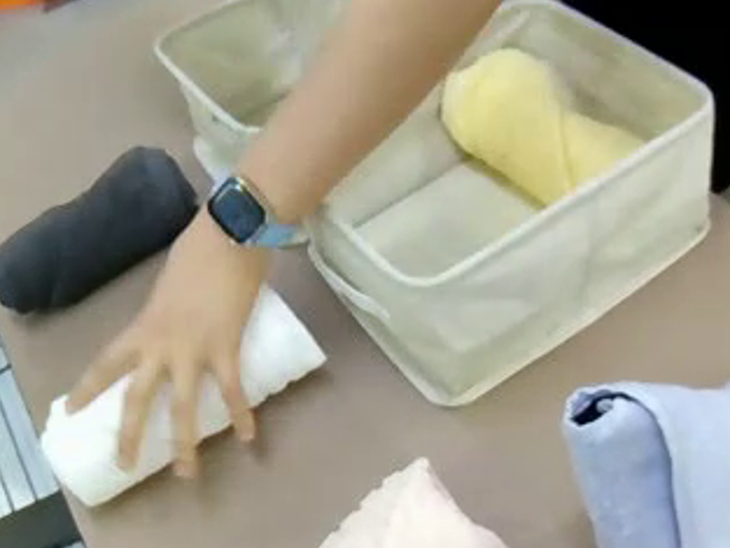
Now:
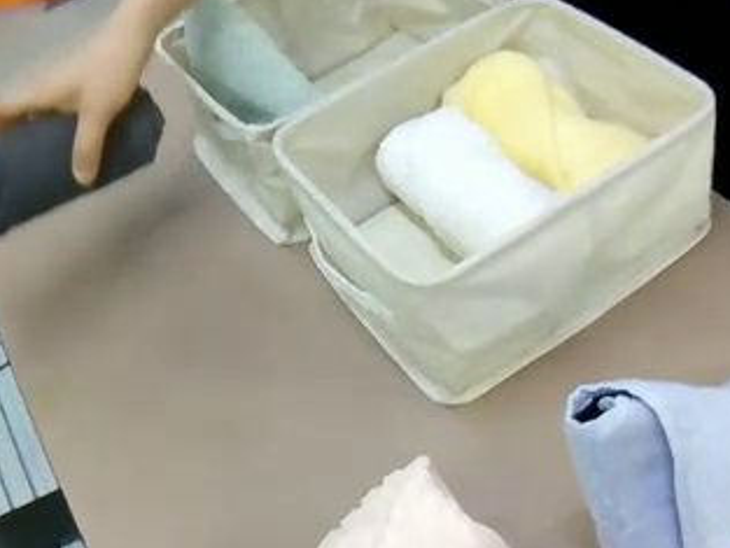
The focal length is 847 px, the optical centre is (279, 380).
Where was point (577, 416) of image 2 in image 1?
[575, 418]
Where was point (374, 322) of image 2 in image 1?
[373, 325]
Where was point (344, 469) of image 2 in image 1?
[343, 471]
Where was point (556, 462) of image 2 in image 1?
[554, 465]
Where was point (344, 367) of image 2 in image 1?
[343, 369]
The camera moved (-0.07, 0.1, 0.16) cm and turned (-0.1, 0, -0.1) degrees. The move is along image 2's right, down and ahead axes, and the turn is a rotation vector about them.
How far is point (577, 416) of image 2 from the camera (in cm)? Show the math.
Match in image 1: (575, 418)
Lens distortion: too large to triangulate
Estimated depth ≈ 38.6 cm
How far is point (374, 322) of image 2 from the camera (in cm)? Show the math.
Match in image 1: (373, 325)
Lens distortion: small
With the camera's turn undone = (373, 325) rotated by (0.1, 0, 0.1) degrees = (373, 324)
Disparity in y = 324 − 322 = 2 px, too small to triangulate
Estimated depth ≈ 64.2 cm
